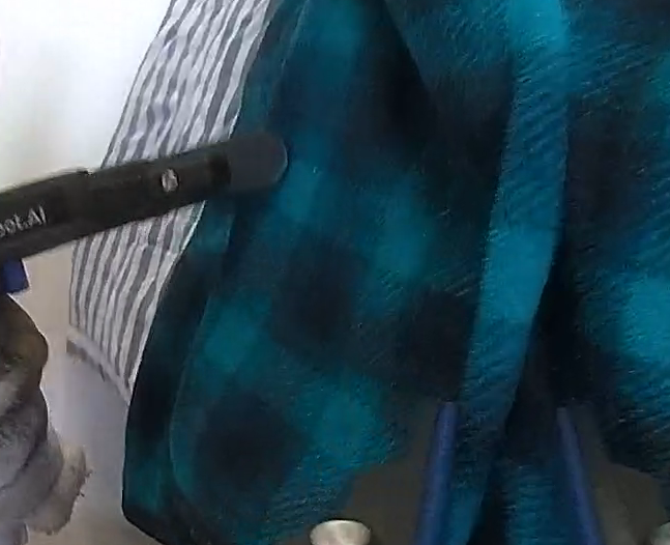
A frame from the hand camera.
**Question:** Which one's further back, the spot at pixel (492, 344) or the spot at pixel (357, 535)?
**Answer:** The spot at pixel (492, 344).

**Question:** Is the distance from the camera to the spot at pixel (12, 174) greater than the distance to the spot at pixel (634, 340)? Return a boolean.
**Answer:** True

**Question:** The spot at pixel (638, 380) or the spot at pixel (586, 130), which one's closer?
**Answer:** The spot at pixel (638, 380).

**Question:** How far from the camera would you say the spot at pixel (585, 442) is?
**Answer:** 9.7 centimeters.

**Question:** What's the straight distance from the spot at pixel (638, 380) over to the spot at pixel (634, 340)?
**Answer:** 0.8 centimeters.

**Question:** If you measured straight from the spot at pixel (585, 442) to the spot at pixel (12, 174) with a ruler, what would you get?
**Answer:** 51.1 centimeters.

